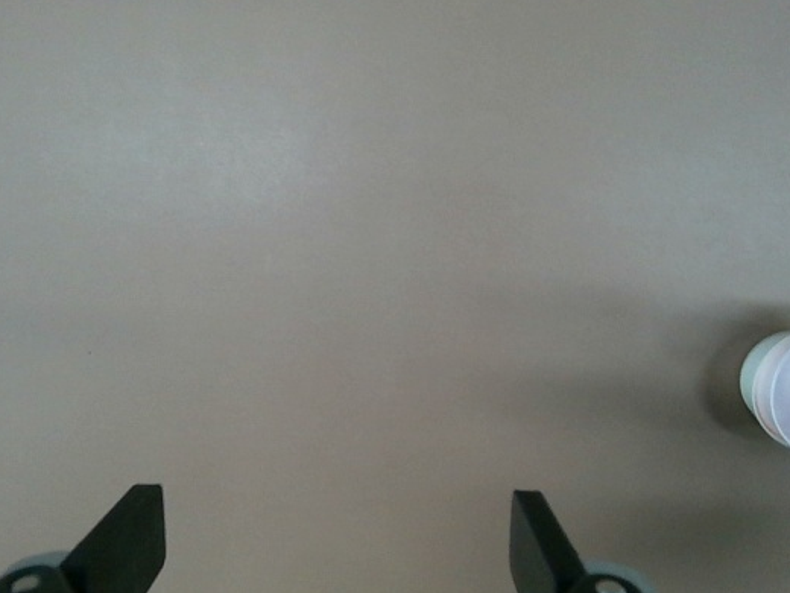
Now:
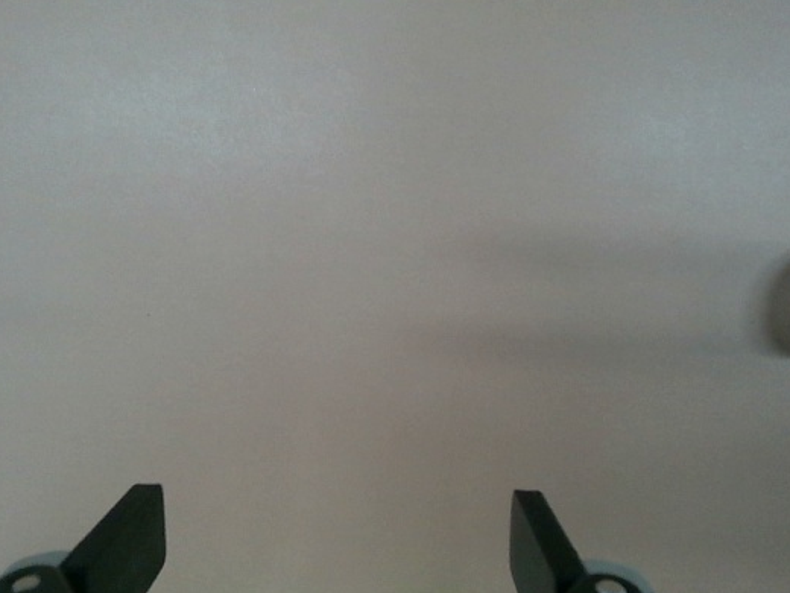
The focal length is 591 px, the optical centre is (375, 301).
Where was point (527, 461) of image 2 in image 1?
[456, 525]
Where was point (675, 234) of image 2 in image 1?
[608, 303]
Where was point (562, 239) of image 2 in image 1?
[495, 302]
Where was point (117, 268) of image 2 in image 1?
[62, 306]
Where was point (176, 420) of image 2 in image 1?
[109, 459]
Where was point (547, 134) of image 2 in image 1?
[482, 199]
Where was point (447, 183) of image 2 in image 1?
[382, 241]
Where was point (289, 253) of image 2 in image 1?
[226, 301]
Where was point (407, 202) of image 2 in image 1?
[343, 258]
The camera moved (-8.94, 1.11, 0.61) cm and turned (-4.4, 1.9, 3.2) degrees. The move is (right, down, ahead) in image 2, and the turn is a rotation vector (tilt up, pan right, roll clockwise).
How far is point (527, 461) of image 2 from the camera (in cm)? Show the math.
Same point in image 1: (456, 525)
Lens distortion: small
Without the rotation = (456, 525) rotated by (4.4, -1.9, -3.2) degrees = (445, 470)
Disparity in x = 445 - 527 = -82 px
Pixels from centre = 445 - 375 = 70 px
Depth = (focal length × move right - pixels from centre × move ahead) / disparity = (591 × (-8.94) - 70 × 0.61) / (-82) = (-5283.54 - 42.7) / (-82) = -5326.24 / (-82) = 65.0 cm
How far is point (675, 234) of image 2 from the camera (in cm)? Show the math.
Same point in image 1: (608, 303)
Lens distortion: small
Without the rotation = (608, 303) rotated by (4.4, -1.9, -3.2) degrees = (585, 245)
Disparity in x = 585 - 675 = -90 px
Pixels from centre = 585 - 375 = 210 px
Depth = (focal length × move right - pixels from centre × move ahead) / disparity = (591 × (-8.94) - 210 × 0.61) / (-90) = (-5283.54 - 128.1) / (-90) = -5411.64 / (-90) = 60.1 cm
